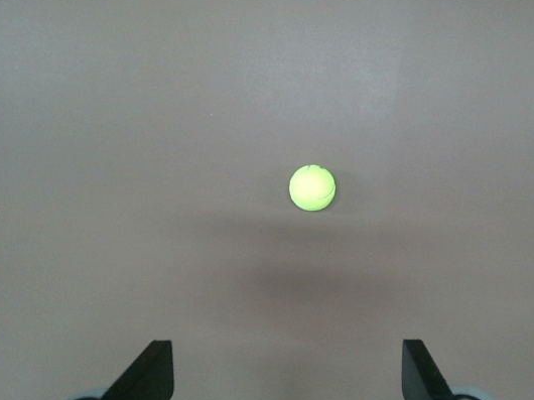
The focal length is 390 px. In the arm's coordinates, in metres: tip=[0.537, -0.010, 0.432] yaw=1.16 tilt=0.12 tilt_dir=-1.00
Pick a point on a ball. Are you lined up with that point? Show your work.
Ball: pixel (312, 188)
Where the gripper would land: (324, 191)
Gap right in the image ≈ -0.016 m
Gap up in the image ≈ 0.004 m
Image right, in the arm's axes = (cos(yaw), sin(yaw)) = (cos(1.16), sin(1.16)) = (0.399, 0.917)
Image up, in the arm's axes = (-sin(yaw), cos(yaw)) = (-0.917, 0.399)
Move = gap right × image right + gap up × image up = -0.016 × (0.399, 0.917) + 0.004 × (-0.917, 0.399) = (-0.010, -0.013) m
Target = tip + move = (0.537, -0.010) + (-0.010, -0.013) = (0.527, -0.023) m
Distance to move = √((-0.010)² + (-0.013)²) = 0.016 m
Lined up (within 0.02 m)? 0.016 < 0.02, so yes
